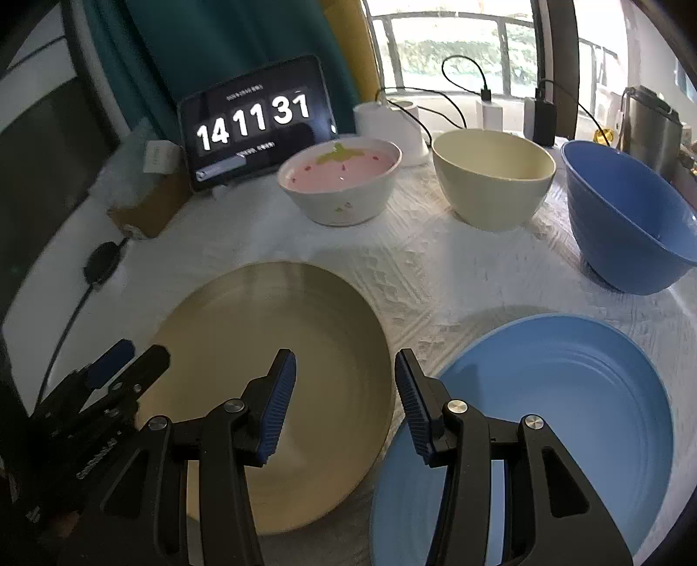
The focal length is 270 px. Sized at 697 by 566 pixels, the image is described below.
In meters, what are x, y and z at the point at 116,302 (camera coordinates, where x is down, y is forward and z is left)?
(0.025, 0.269, 0.314)

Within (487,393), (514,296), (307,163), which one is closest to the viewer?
(487,393)

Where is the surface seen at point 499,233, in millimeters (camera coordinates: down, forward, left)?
(-46, 211, -140)

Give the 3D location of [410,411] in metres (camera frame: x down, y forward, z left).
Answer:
(0.045, 0.086, -0.023)

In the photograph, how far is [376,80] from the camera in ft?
1.069

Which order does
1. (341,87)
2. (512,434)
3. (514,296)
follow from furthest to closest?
(341,87) > (514,296) > (512,434)

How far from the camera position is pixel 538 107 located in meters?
0.219

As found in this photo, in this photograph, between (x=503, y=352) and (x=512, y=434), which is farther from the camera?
(x=503, y=352)

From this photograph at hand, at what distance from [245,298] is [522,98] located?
2126mm

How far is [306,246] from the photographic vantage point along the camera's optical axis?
0.248m

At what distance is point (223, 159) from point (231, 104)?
92mm

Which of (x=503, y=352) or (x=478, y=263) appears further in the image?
(x=478, y=263)

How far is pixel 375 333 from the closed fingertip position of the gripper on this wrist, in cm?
2.9

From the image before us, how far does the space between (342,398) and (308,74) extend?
41.2cm

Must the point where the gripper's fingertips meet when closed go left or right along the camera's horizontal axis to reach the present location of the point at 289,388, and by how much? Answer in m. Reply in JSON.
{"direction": "left", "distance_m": 0.024}

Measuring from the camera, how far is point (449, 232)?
8.79 inches

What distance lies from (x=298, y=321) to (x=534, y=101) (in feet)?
1.257

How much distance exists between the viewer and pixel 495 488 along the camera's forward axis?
0.299ft

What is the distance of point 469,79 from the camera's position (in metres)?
1.292

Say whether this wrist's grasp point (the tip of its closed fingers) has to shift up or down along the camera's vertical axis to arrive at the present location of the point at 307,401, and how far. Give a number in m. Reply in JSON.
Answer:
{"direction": "down", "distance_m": 0.036}

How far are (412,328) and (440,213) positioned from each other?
0.420 ft

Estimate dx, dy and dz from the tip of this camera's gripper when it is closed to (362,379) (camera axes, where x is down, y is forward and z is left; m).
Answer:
(0.019, 0.019, -0.009)

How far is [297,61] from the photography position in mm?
295

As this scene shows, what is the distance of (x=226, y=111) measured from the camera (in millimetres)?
324

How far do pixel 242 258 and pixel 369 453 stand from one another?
0.706ft

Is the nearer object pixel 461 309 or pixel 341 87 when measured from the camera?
pixel 461 309

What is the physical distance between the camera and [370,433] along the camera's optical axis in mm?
122
